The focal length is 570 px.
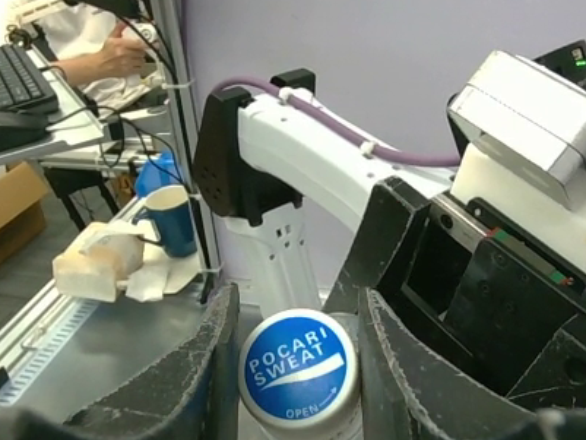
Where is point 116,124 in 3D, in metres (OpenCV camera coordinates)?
(-0.249, -0.134, 0.814)

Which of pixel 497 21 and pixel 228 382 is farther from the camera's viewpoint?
pixel 497 21

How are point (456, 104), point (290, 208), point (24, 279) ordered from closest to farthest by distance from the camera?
1. point (456, 104)
2. point (290, 208)
3. point (24, 279)

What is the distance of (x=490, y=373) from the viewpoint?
0.21 m

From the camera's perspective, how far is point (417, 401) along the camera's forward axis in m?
0.08

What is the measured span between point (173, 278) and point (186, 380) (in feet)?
2.98

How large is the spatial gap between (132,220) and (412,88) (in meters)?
0.55

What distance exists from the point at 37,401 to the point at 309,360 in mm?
794

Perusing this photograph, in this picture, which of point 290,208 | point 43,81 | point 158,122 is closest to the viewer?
point 290,208

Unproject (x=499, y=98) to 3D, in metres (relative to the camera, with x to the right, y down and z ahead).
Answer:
(0.060, -0.035, 0.165)

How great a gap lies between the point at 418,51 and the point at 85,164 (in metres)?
1.05

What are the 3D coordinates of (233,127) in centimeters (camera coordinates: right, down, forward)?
(-4.7, -7.2, 45.2)

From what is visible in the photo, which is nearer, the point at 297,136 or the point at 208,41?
the point at 297,136

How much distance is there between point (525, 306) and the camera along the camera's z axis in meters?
0.19

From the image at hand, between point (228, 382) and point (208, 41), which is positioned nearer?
point (228, 382)

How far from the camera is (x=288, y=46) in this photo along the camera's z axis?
2.440 feet

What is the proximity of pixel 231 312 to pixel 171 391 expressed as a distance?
4.9 centimetres

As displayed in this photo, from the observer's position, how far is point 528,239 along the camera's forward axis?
193 millimetres

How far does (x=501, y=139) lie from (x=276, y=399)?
11.5 centimetres

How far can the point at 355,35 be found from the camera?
71.2 cm

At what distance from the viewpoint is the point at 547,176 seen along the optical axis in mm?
160

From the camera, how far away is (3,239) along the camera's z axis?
2562 millimetres

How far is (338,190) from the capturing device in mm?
386
